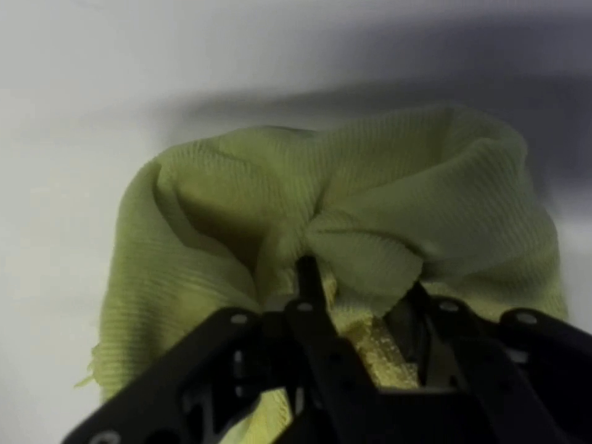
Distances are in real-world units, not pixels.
Find the distance between pixel x=380, y=333 and pixel x=512, y=126.

Looks like 8.2 centimetres.

What depth would a depth sensor at the camera report for pixel x=15, y=245?

It's about 22.6 centimetres away.

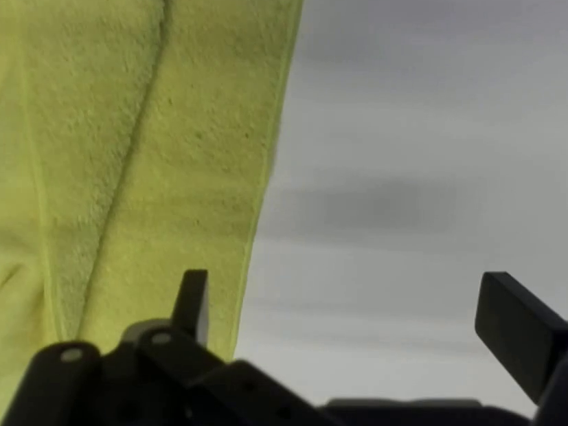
Find the distance between pixel x=188, y=22 and pixel x=230, y=185.

Looks like 8.4 centimetres.

What depth would a depth sensor at the camera report for pixel x=421, y=238?

It's about 29.1 centimetres away.

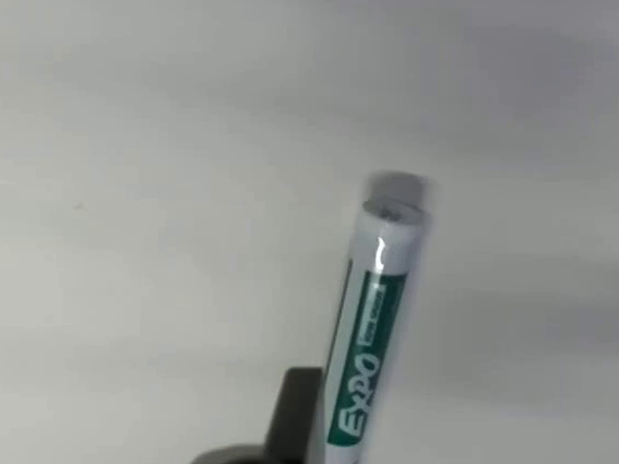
Find the distance between pixel x=330, y=431 and pixel x=355, y=67.

Looks like 11.4 centimetres.

What depth would a depth sensor at the camera report for pixel x=549, y=149?

It's about 23.2 centimetres away.

